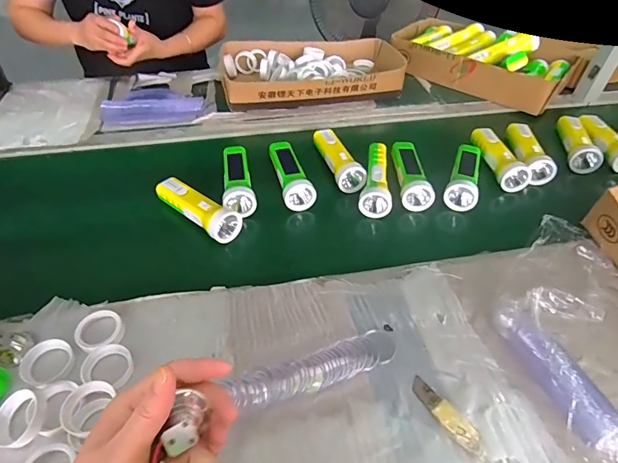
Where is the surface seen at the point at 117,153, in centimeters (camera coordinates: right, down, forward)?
(-44.4, -18.0, 91.9)

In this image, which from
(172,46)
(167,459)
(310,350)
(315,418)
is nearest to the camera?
(167,459)

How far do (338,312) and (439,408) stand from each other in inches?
6.27

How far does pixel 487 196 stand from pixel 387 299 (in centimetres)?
30.7

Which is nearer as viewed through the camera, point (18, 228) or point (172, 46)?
point (18, 228)

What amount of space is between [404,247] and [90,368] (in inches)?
19.10

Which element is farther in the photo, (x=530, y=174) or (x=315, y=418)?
(x=530, y=174)

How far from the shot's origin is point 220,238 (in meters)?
0.59

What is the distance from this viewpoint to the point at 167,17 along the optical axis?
85.5cm

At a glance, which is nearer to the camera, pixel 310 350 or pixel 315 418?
pixel 315 418

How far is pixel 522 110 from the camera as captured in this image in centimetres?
80.2

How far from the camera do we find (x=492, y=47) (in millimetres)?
809

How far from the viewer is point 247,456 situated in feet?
1.31

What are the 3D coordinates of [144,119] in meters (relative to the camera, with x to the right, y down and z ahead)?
(-0.322, -0.219, 0.776)

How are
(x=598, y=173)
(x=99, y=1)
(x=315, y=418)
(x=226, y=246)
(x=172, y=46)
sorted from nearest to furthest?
(x=315, y=418)
(x=226, y=246)
(x=598, y=173)
(x=99, y=1)
(x=172, y=46)

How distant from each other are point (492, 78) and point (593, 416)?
0.64 meters

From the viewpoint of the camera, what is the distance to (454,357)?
0.48 metres

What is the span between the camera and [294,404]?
1.435ft

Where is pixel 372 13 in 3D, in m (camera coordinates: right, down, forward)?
(0.162, -0.559, 1.020)

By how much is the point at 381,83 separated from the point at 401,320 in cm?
51.8

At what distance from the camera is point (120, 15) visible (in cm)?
81.2

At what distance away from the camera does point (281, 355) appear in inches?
18.53

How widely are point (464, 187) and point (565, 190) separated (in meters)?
0.25
